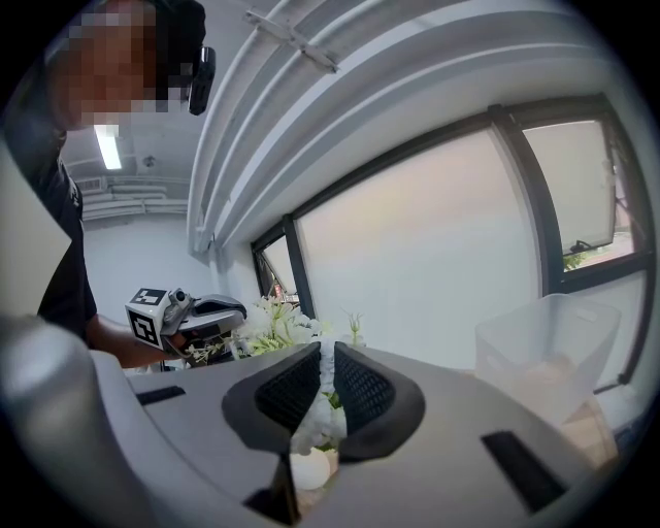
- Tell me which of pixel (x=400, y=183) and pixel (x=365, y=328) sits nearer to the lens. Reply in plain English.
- Of pixel (x=400, y=183) and pixel (x=365, y=328), the lower depth value goes to pixel (x=400, y=183).
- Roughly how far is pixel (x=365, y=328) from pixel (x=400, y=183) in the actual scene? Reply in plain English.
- A string stretched from pixel (x=365, y=328) to pixel (x=400, y=183) would measure 94.3 centimetres.
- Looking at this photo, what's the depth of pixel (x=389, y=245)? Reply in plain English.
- Pixel (x=389, y=245) appears at a camera distance of 85.2 centimetres.
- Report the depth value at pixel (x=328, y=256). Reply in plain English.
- From the look of it, pixel (x=328, y=256) is 115.4 centimetres from the camera.
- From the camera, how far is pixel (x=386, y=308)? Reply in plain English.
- From the look of it, pixel (x=386, y=308) is 91.6 centimetres from the camera.
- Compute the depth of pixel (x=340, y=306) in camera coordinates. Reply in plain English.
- The camera sees pixel (x=340, y=306) at a depth of 115.2 centimetres.
